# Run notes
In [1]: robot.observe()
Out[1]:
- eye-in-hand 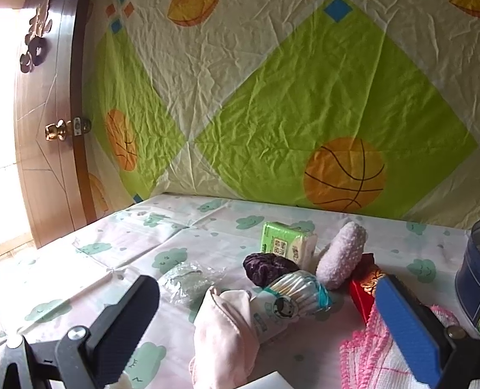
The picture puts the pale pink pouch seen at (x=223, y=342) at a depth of 16.7 centimetres.
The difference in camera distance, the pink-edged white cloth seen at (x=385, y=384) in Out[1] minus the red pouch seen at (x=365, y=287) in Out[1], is -9.8 centimetres.
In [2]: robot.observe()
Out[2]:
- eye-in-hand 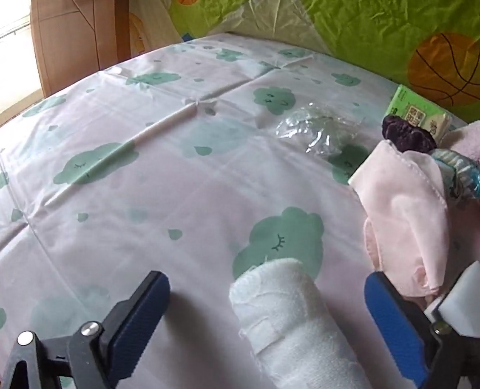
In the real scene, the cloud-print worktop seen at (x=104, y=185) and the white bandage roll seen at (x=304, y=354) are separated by 15.7 centimetres, point to point.
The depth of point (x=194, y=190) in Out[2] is 16.6 centimetres.
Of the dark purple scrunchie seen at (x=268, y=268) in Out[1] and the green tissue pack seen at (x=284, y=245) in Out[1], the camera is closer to the dark purple scrunchie.
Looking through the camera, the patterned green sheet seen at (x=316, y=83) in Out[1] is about 39.1 centimetres away.
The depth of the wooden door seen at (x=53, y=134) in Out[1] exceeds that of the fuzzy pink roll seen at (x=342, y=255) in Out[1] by 40.5 centimetres.
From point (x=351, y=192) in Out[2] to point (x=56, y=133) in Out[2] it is 27.1 centimetres.
